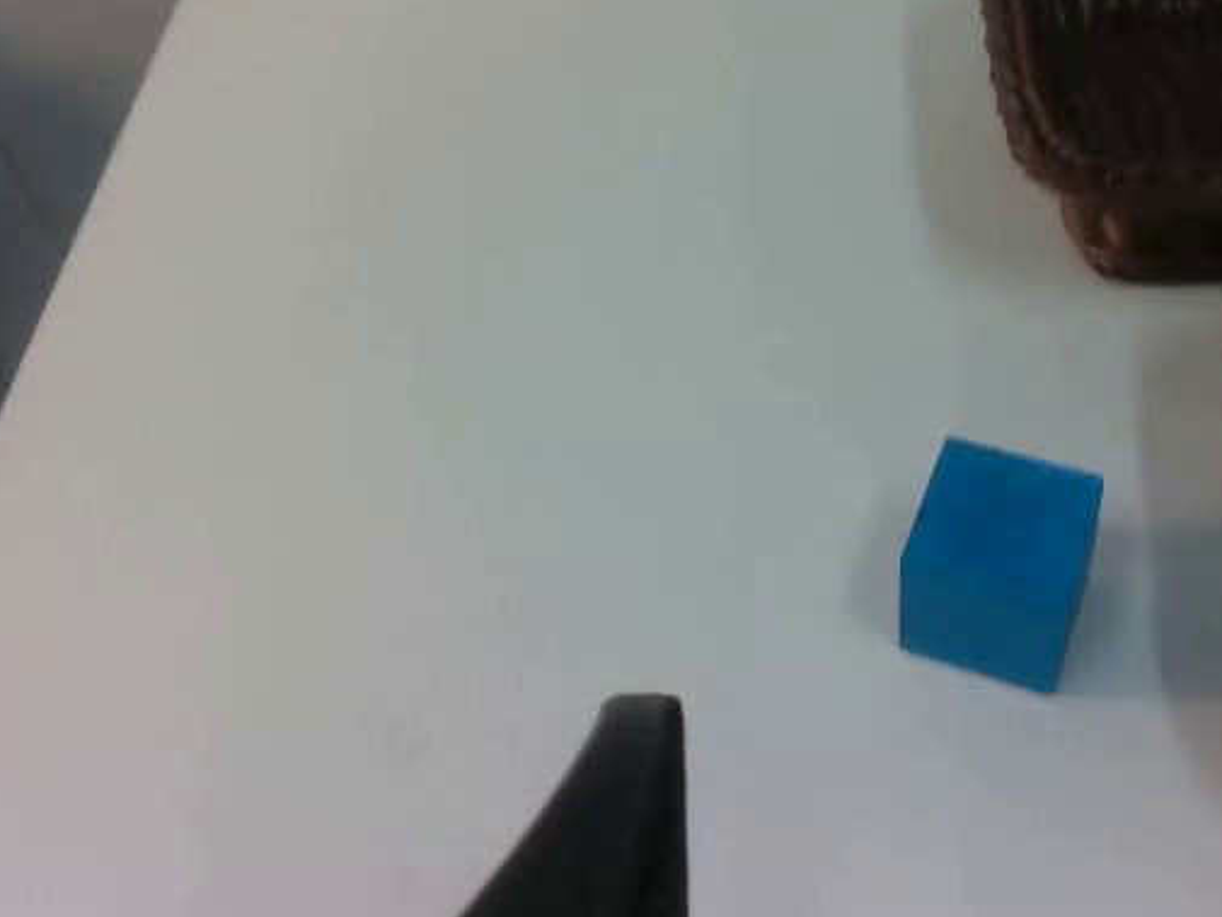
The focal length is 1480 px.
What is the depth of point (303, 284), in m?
0.585
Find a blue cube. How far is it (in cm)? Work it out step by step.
Pixel: (1000, 562)
Edges: (965, 670), (1025, 455)
Span in the image = sqrt((1025 - 965)^2 + (670 - 455)^2) = 223 px
True span ≈ 6.7 cm
Distance = focal length * true span / span in the image = 1480 * 6.7 / 223 = 44.5 cm
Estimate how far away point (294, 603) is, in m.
0.486
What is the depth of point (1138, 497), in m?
0.491
